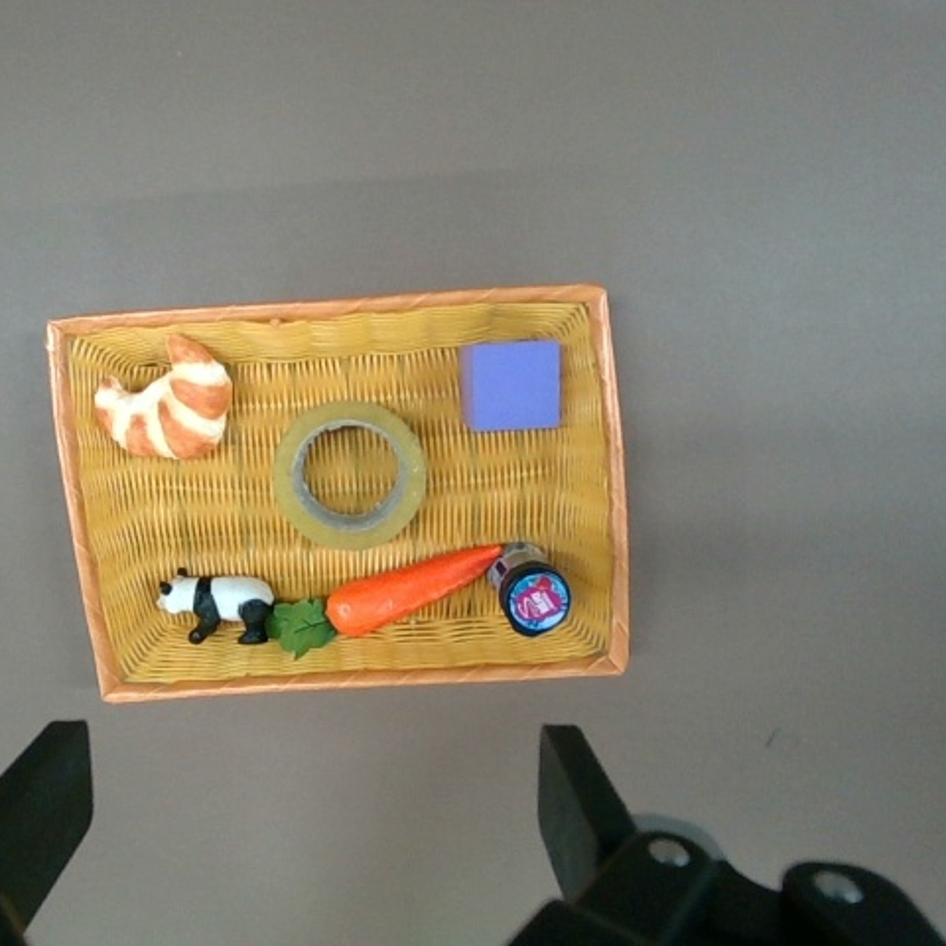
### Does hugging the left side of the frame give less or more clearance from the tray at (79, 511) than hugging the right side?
Less.

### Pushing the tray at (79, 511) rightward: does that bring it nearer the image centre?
Yes.

